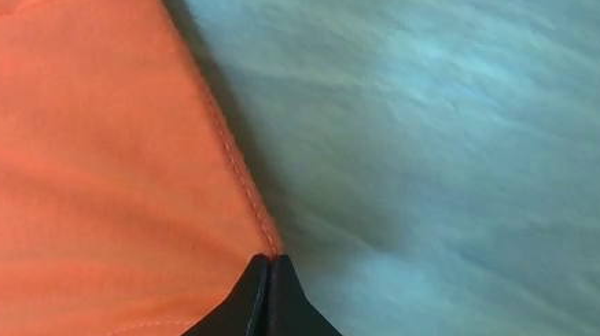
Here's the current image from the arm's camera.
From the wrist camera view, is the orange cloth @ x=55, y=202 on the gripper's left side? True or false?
True

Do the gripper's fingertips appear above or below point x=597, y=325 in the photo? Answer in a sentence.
In the photo, the gripper's fingertips are above point x=597, y=325.

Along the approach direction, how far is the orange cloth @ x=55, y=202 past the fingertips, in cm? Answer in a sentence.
Counting only the direction the gripper points, the orange cloth @ x=55, y=202 is ahead of the jaw tips by 1.9 centimeters.

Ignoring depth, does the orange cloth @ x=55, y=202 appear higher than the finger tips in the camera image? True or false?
True.

